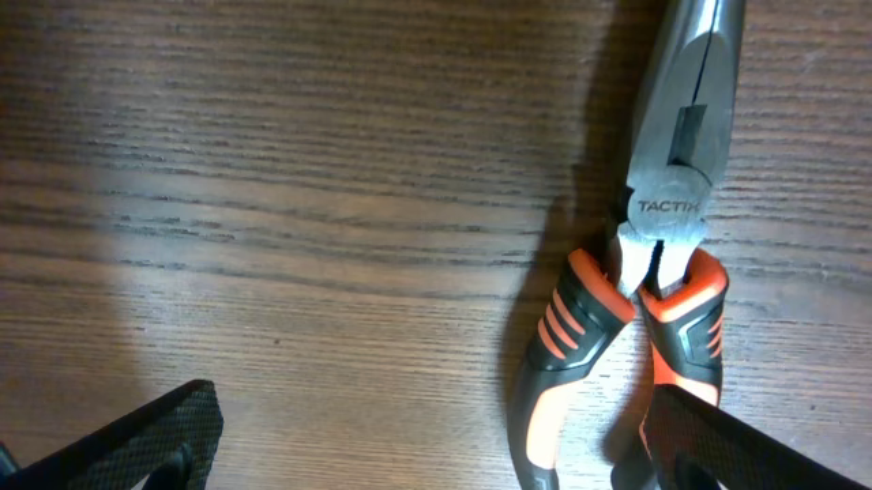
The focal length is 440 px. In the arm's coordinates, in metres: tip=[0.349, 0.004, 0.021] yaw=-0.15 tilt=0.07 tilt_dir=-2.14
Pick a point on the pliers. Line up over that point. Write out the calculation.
Pliers: at (656, 264)
Going straight down, the gripper lands at: (435, 317)
Error right in the image ≈ 0.048 m
Error up in the image ≈ 0.026 m
Image right, in the arm's axes = (cos(yaw), sin(yaw)) = (cos(-0.15), sin(-0.15)) = (0.989, -0.149)
Image up, in the arm's axes = (-sin(yaw), cos(yaw)) = (0.149, 0.989)
Move = error right * image right + error up * image up = 0.048 * (0.989, -0.149) + 0.026 * (0.149, 0.989) = (0.051, 0.019) m
Target = tip + move = (0.349, 0.004) + (0.051, 0.019) = (0.400, 0.023) m
Distance to move = sqrt(0.051^2 + 0.019^2) = 0.054 m
Lined up before moving (within 0.02 m)? 0.054 >= 0.02, so no
